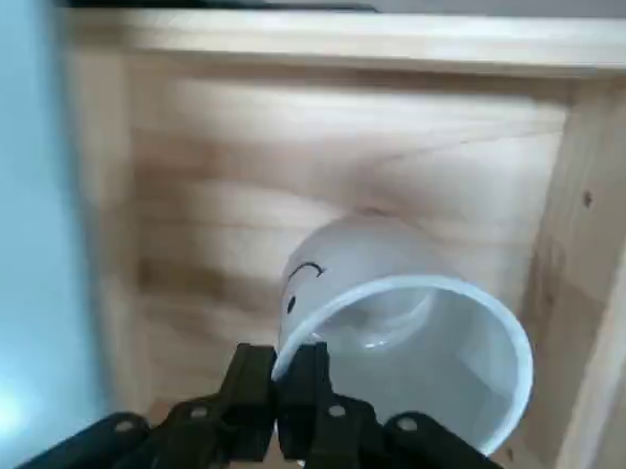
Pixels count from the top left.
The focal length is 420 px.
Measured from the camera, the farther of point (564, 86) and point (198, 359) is point (198, 359).
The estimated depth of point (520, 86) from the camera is 22.4 centimeters.
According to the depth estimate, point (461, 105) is 23.3 centimeters from the camera.
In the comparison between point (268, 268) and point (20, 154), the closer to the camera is point (20, 154).
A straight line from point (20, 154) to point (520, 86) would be 23.1 centimeters long.
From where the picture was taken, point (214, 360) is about 32.1 centimeters away.
